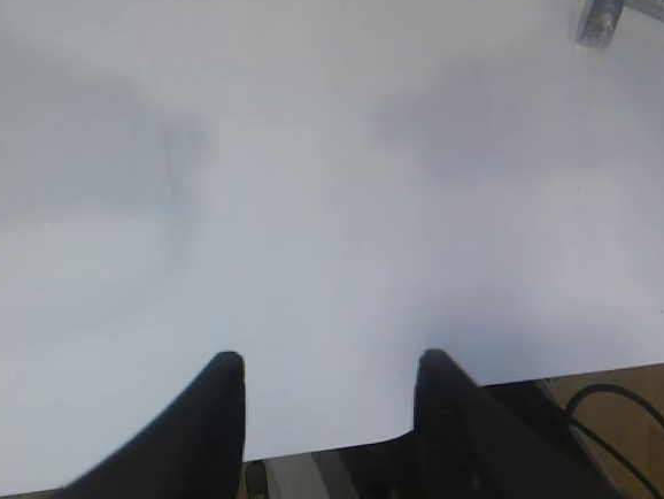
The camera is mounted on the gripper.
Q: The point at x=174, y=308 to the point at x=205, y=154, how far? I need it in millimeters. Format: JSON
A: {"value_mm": 74}
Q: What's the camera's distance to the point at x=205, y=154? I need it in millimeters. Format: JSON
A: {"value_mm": 260}
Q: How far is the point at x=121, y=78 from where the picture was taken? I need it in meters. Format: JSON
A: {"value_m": 0.25}
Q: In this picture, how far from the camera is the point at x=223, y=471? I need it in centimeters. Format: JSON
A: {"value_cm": 10}
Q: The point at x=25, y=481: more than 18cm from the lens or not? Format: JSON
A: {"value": true}
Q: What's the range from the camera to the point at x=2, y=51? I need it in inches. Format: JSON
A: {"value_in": 9}
